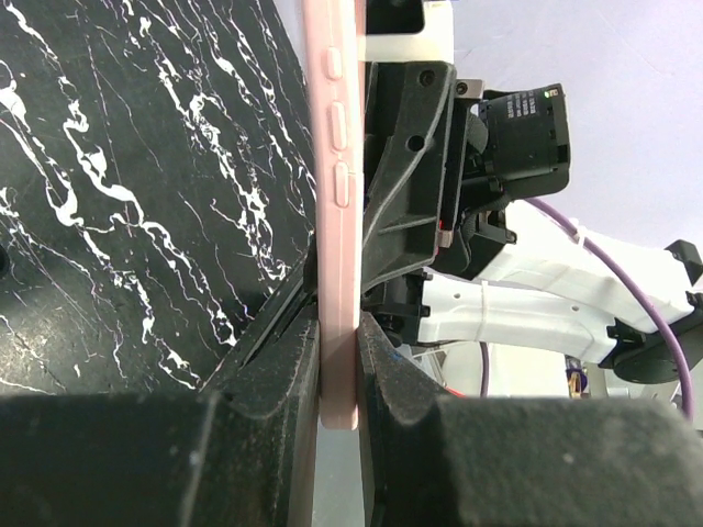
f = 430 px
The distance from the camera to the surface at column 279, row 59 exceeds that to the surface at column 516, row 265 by 22.8 cm.
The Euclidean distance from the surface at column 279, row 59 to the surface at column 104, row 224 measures 37.2 cm.
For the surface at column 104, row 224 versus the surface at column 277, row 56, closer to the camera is the surface at column 104, row 224.
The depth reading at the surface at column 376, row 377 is 8.8 cm.
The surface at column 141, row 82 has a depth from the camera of 36.9 cm.
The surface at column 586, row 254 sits 35.8 cm from the camera.
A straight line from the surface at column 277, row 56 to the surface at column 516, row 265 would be 42.7 cm long.
